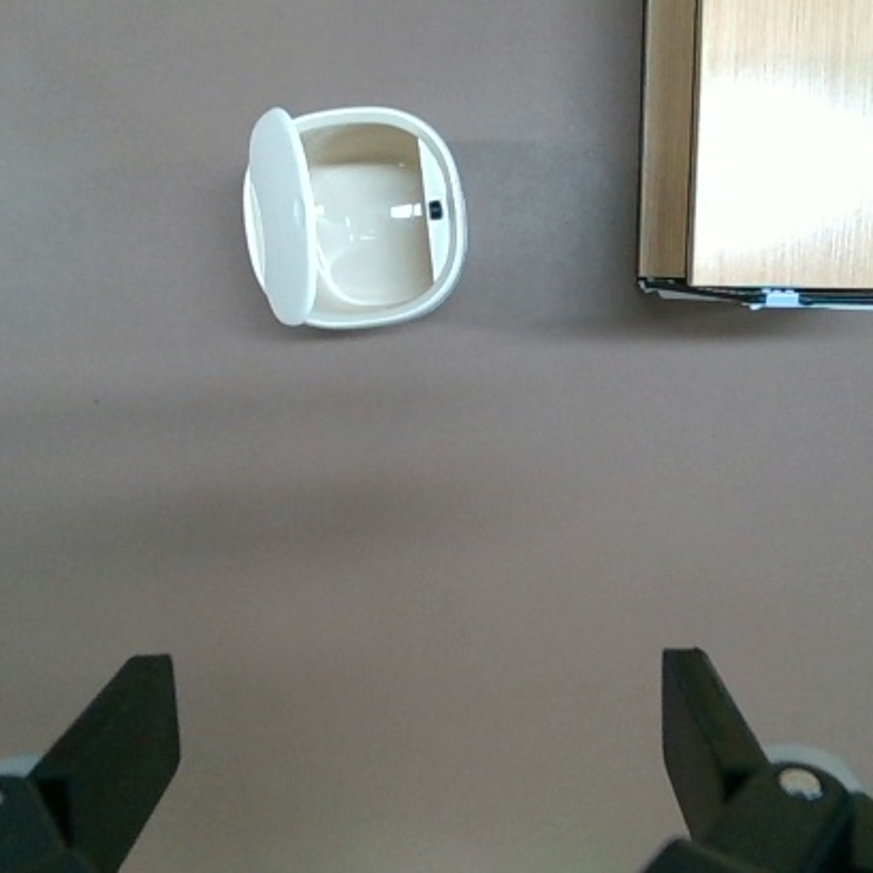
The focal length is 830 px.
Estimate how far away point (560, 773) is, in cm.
68.6
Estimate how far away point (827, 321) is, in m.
0.637
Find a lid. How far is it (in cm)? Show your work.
Location: (291, 276)
Edge pixels: (272, 109), (298, 323)
Size in the image = sqrt((298 - 272)**2 + (323 - 109)**2) = 216 px
True size ~ 11.3 cm
Depth = focal length * true size / size in the image = 830 * 11.3 / 216 = 43.4 cm
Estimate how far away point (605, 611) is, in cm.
66.7
